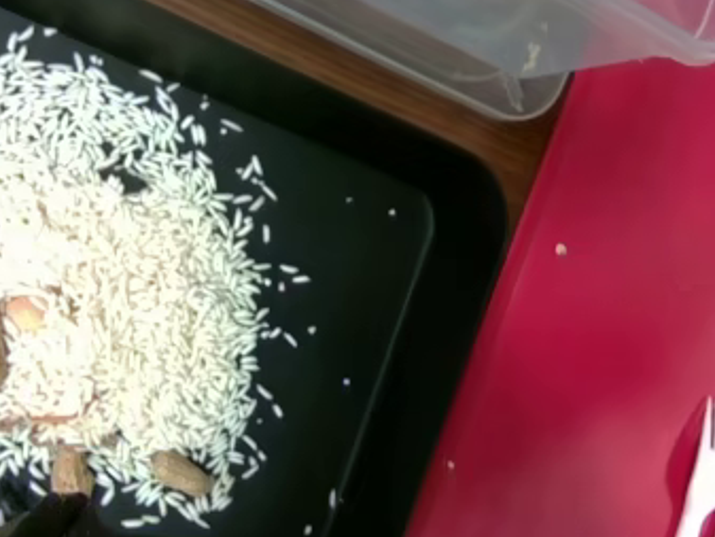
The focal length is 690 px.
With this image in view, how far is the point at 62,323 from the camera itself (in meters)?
0.223

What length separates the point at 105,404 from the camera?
0.229m

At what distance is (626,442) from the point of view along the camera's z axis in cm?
29.5

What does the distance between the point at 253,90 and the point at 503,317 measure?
0.420 feet

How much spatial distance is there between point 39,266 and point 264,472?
0.100 m

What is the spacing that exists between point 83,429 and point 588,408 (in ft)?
0.641

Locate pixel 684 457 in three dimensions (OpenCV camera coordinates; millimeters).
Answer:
(154, 89, 306)

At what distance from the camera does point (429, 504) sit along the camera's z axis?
268 mm

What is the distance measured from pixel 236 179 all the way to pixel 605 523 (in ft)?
0.711

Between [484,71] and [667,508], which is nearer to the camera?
[484,71]

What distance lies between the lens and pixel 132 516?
0.237 metres

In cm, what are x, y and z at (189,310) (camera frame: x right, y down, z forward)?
(-5.4, 1.4, 23.6)

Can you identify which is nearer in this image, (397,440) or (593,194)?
(397,440)

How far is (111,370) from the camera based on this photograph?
22.9 centimetres

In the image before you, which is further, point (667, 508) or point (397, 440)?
point (667, 508)

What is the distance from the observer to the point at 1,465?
0.733 feet

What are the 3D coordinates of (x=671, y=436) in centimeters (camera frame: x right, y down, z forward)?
(14.6, 7.8, 30.2)

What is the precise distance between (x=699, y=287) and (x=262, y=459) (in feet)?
0.676

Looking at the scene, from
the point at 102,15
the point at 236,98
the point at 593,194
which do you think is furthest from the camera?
the point at 593,194

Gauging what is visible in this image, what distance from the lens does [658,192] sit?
0.951ft

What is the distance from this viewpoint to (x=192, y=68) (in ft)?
0.724

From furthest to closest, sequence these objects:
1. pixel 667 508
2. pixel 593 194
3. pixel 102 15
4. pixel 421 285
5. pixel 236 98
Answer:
pixel 667 508
pixel 593 194
pixel 421 285
pixel 236 98
pixel 102 15

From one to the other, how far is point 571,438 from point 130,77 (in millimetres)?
218
